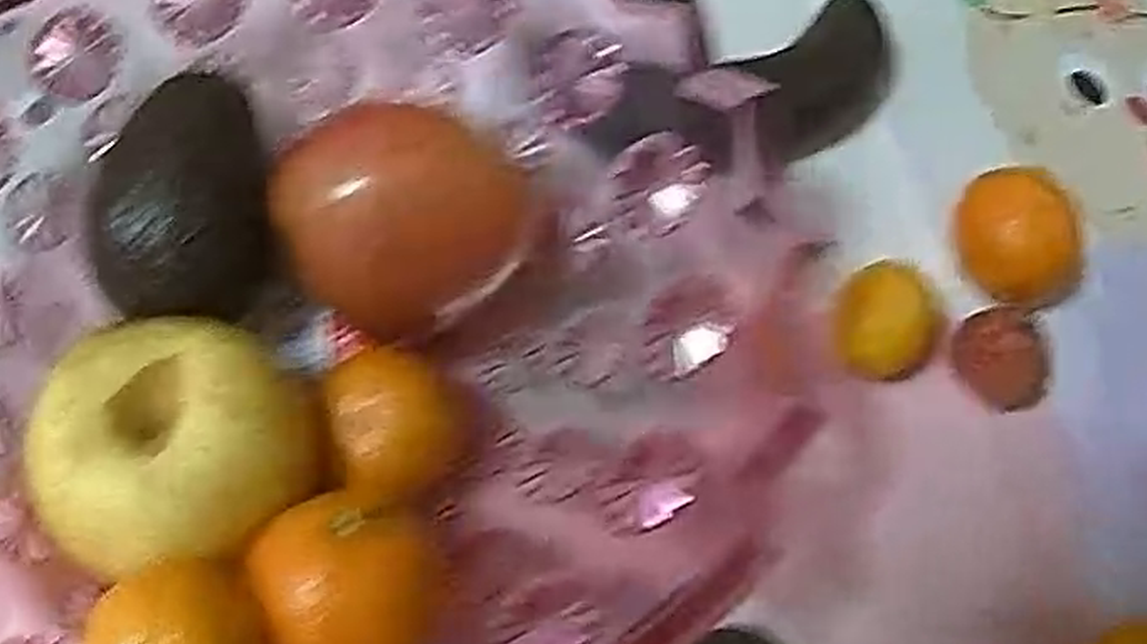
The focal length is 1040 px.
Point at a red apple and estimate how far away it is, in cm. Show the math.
Pixel: (396, 214)
Endpoints: (305, 290), (492, 136)
Size in the image = √((492 - 305)² + (290 - 136)²) = 242 px
Real size ≈ 6.1 cm
Depth = focal length · real size / size in the image = 1040 · 6.1 / 242 = 26.2 cm
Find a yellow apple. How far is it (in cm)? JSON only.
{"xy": [169, 441], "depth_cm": 21.2}
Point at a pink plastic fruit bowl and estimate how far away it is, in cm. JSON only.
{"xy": [513, 29], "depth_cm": 29.1}
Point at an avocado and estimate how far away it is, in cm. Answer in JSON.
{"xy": [177, 197], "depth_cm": 23.9}
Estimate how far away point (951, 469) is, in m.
0.32
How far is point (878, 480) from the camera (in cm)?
31.4
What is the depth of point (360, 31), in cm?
29.4
